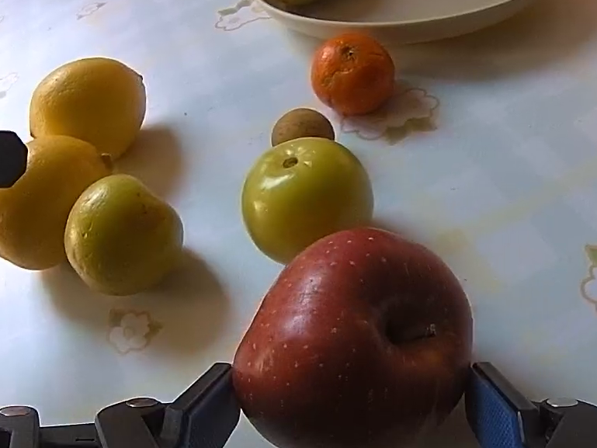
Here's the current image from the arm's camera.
Q1. Assuming the red apple at (351, 360) and the green apple at (308, 189) were identical in real size, which would cover more pixels, the red apple at (351, 360) or the green apple at (308, 189)? Format: JSON
A1. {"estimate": "the red apple"}

Q2. If paint floods the photo upward from the bottom, does the red apple at (351, 360) stay clear of it longer than the orange at (351, 66)? Format: JSON
A2. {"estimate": "no"}

Q3. Which would a tape measure from the camera show a smaller reading for, the red apple at (351, 360) or the orange at (351, 66)? Format: JSON
A3. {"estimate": "the red apple"}

